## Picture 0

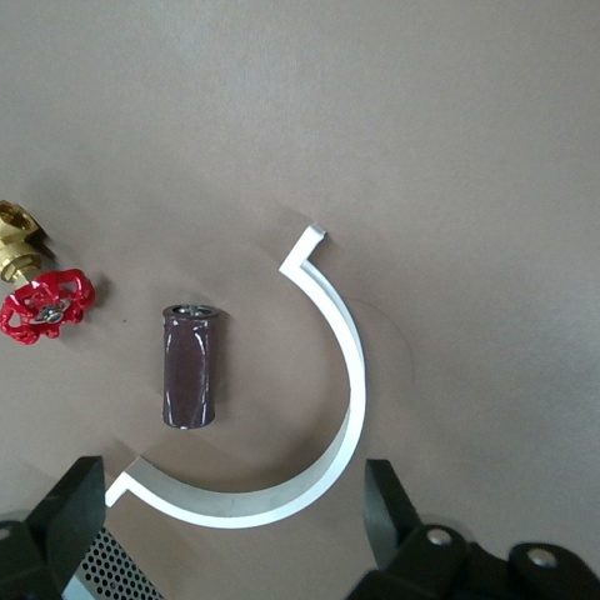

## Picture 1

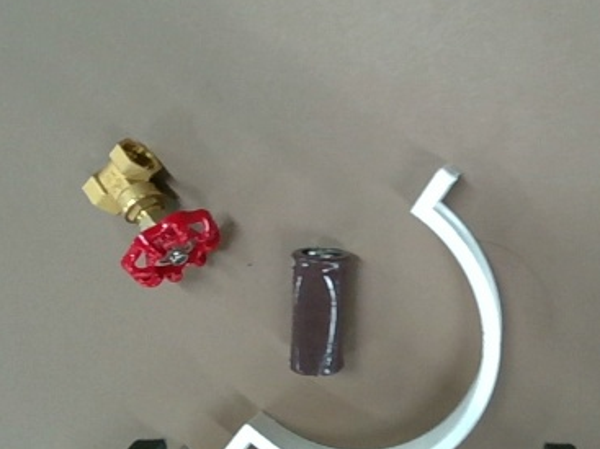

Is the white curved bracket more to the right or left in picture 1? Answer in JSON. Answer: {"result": "right"}
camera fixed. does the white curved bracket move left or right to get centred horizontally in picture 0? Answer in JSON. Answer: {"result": "right"}
